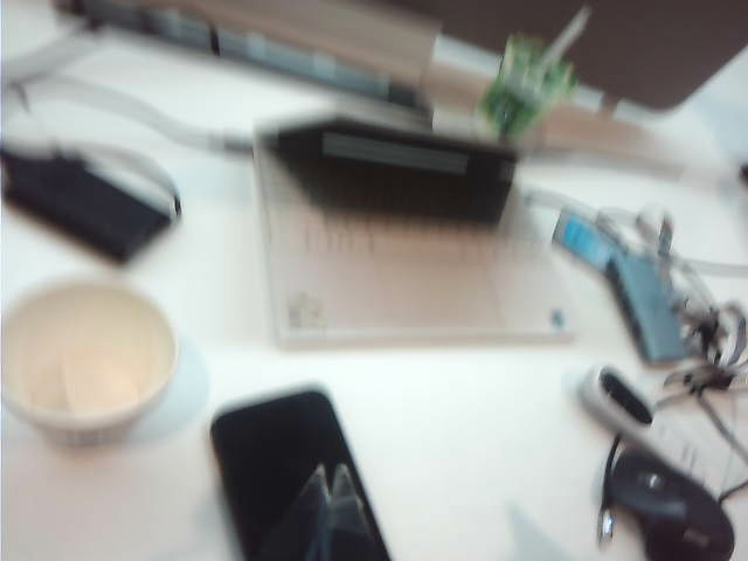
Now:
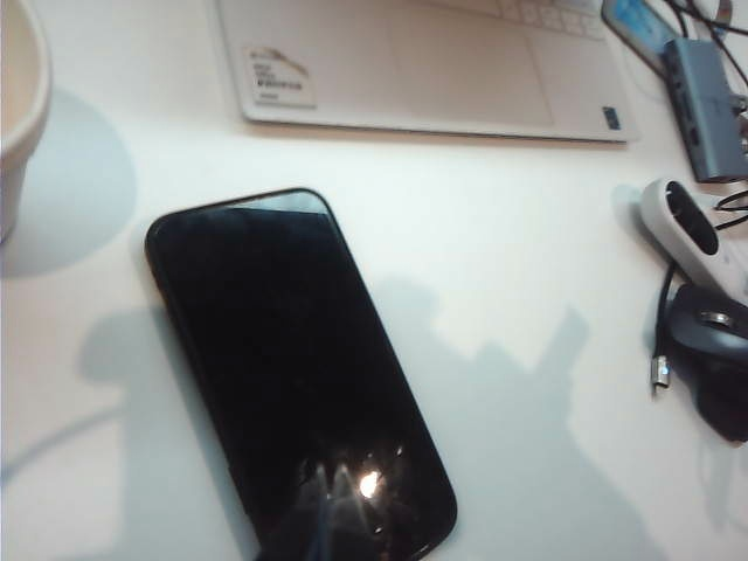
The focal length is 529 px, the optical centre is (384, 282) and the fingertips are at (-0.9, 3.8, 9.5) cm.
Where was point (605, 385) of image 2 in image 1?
[554, 535]
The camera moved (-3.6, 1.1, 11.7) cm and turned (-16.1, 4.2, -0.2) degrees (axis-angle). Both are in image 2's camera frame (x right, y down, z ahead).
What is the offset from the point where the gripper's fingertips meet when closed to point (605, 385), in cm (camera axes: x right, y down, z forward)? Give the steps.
Match in image 1: (554, 535)
Lens distortion: small
Without the rotation = (554, 535) rotated by (16.1, -4.2, 0.2) degrees = (499, 368)
Disparity in x = 499 - 605 = -106 px
Pixels from centre = 499 - 384 = 115 px
Depth = (focal length × move right - pixels from centre × move ahead) / disparity = (529 × (-3.6) - 115 × 11.7) / (-106) = (-1904.4 - 1345.5) / (-106) = -3249.9 / (-106) = 30.7 cm
Right of the camera = (x - centre x) × depth / focal length = (605 - 384) × 30.7 / 529 = 12.8 cm
Down from the camera = (y - centre y) × depth / focal length = (385 - 282) × 30.7 / 529 = 6.0 cm
Offset = (right, down, depth) - fingertips = (12.8, 6.0, 30.7) - (-0.9, 3.8, 9.5) = (13.7, 2.2, 21.2) cm
Between the fingers? no
